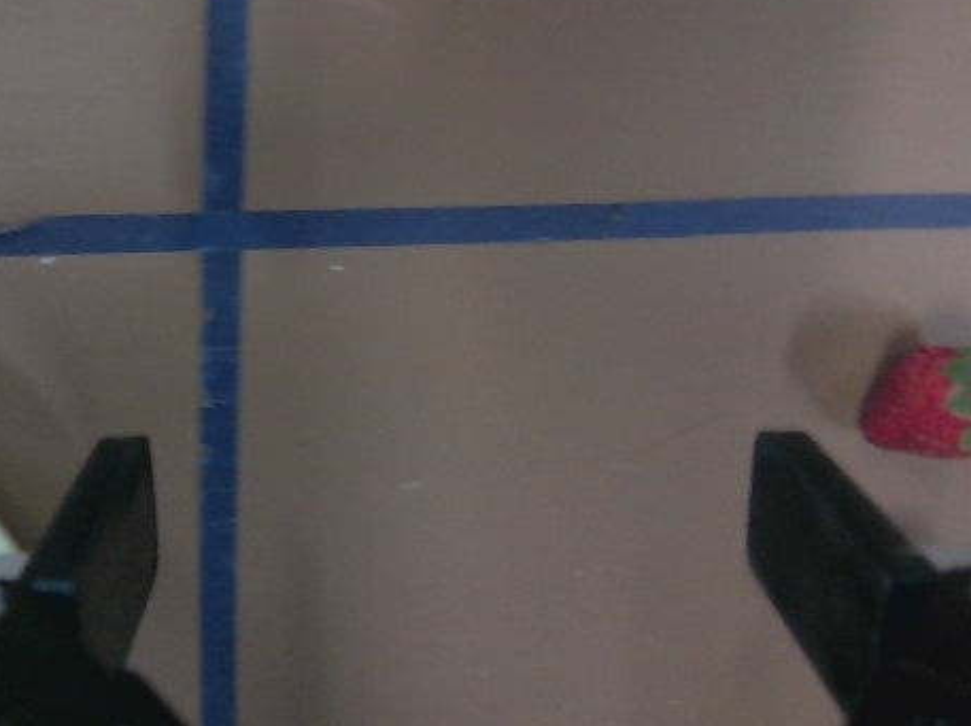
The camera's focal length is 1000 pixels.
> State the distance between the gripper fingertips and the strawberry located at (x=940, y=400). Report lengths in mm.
167
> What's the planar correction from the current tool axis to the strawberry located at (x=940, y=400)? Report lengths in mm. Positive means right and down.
[132, 28]
